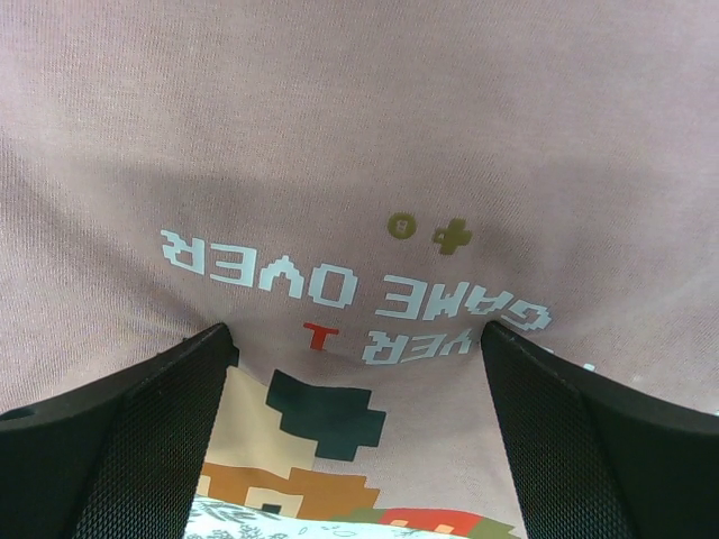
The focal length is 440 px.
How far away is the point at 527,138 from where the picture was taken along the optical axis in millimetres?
113

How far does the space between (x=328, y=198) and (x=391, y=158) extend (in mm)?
20

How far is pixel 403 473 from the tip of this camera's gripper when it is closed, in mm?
61

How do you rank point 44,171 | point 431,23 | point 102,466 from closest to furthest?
1. point 102,466
2. point 431,23
3. point 44,171

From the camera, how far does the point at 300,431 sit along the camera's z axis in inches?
6.07

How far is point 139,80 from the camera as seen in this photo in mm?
106

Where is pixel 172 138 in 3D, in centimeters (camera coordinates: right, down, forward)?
(-4.7, -3.4, 11.1)

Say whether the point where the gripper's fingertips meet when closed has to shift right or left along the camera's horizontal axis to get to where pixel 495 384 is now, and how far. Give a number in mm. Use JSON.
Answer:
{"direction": "right", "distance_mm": 43}

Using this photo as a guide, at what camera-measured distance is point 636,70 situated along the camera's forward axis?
0.105m

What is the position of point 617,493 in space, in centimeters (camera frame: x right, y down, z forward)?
(4.2, 3.6, 7.1)

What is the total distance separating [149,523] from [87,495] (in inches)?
1.04

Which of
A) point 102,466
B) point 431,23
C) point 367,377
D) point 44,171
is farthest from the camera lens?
point 367,377

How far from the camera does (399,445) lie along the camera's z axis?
0.160 m

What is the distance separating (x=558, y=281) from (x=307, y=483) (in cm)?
11.4

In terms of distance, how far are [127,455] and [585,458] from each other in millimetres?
86

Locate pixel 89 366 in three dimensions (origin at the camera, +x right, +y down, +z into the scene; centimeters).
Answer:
(-9.1, 3.1, 14.7)

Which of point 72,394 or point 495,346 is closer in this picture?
point 72,394

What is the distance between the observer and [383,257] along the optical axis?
0.415 ft

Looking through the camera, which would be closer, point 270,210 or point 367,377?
point 270,210

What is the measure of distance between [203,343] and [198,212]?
0.036 metres

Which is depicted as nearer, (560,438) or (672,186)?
(560,438)

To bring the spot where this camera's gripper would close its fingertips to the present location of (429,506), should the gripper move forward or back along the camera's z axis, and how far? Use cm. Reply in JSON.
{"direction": "forward", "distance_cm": 2.7}

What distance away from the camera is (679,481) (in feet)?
0.188

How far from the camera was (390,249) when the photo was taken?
125mm

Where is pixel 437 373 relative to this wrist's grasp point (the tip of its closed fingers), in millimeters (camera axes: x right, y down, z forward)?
(28, 14, 1)

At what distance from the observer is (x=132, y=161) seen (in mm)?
115

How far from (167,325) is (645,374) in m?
0.159
